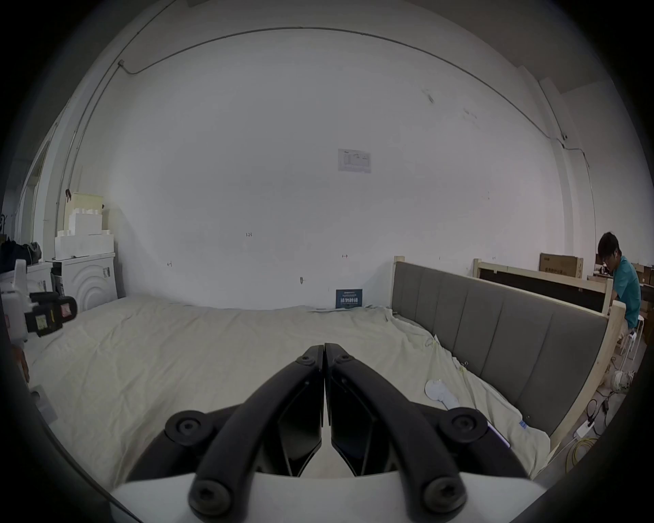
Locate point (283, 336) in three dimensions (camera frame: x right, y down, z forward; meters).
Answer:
(-0.190, 0.323, 0.786)

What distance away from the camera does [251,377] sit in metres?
0.50

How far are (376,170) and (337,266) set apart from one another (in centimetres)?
70.2

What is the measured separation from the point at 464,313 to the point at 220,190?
144.8 centimetres

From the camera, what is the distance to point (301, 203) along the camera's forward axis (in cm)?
116.3

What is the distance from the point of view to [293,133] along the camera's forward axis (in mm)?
1104

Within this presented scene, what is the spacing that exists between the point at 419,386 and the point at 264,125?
1.61 meters

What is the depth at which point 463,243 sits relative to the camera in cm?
132.7

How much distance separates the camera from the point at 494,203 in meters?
1.33

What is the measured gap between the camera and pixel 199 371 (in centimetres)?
46.9

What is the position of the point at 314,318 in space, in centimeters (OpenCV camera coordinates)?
(-6.8, 30.4, 101.9)

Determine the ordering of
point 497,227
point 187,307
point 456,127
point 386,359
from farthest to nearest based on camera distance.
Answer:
point 497,227, point 456,127, point 187,307, point 386,359

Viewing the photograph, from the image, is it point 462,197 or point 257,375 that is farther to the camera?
point 462,197

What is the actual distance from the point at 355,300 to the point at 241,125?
1465mm

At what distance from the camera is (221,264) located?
1.14 metres

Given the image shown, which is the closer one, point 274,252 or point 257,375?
point 257,375

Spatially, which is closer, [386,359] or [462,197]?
[386,359]

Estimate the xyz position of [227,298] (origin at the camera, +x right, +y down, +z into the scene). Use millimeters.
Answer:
(-661, 244, 1162)

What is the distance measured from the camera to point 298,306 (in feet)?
3.96

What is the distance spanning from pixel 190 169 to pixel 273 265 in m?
0.93

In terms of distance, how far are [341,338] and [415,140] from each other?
4.746 ft

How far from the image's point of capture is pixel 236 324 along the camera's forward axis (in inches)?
34.14

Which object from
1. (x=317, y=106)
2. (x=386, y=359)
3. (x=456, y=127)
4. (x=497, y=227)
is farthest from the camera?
(x=497, y=227)
